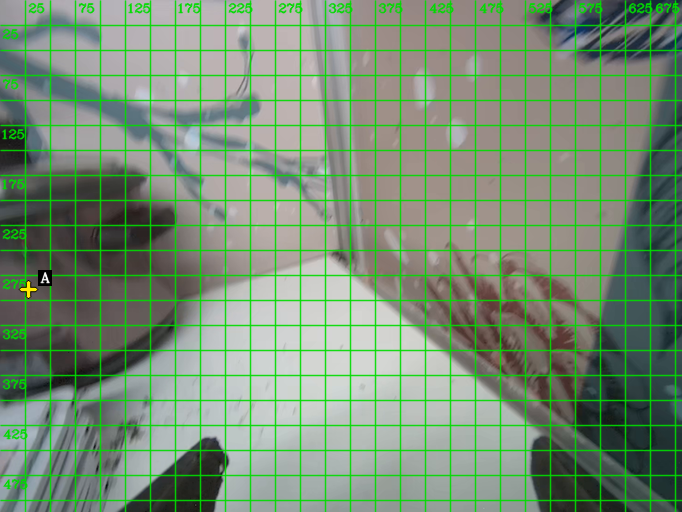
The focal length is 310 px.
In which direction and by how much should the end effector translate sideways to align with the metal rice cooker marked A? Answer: Roughly 0.279 meters to the left.
